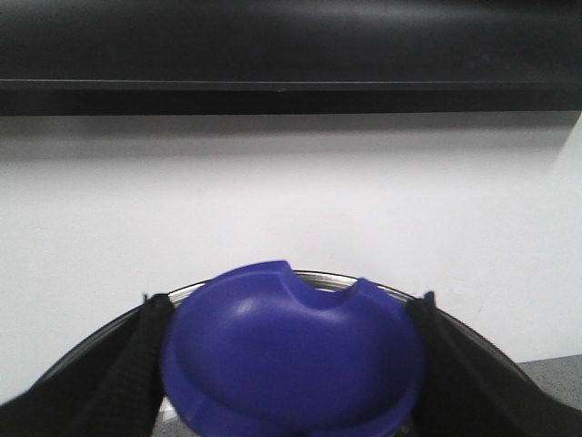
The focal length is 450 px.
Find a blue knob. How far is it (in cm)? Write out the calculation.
Location: (269, 355)
Opposite edges: (162, 349), (422, 349)
Span in pixels = 422 - 162 = 260 px
Physical span ~ 5.5 cm
Depth = focal length * physical span / span in pixels = 450 * 5.5 / 260 = 9.5 cm
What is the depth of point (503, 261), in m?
0.474
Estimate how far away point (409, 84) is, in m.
0.323
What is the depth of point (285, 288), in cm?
10.8
